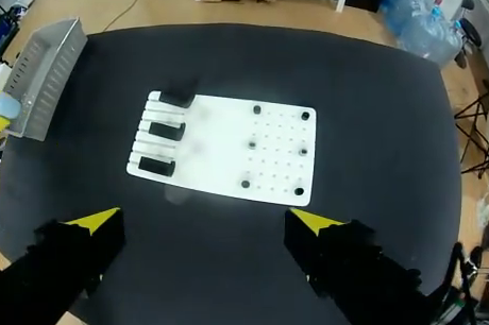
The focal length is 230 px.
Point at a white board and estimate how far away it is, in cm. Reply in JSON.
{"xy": [218, 161], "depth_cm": 34.1}
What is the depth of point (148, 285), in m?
0.294
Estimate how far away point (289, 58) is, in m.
0.389
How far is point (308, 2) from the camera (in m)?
1.403
